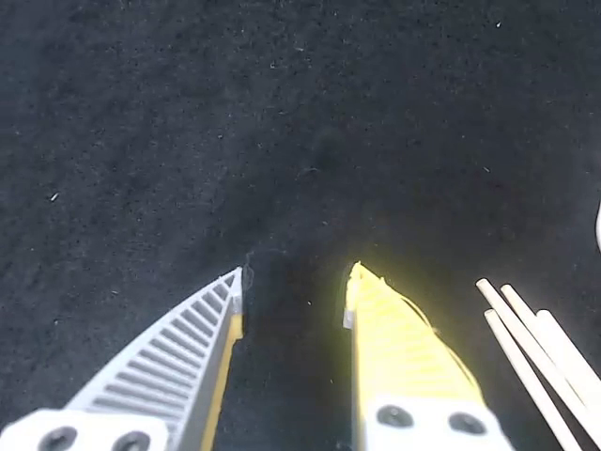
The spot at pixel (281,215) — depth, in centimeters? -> 16.0 cm
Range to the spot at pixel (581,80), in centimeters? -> 18.2 cm
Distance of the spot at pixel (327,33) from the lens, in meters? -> 0.170 m
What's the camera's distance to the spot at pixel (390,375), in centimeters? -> 9.0 cm
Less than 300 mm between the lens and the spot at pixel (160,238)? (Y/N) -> Y
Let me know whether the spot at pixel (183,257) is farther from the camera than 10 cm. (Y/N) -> Y
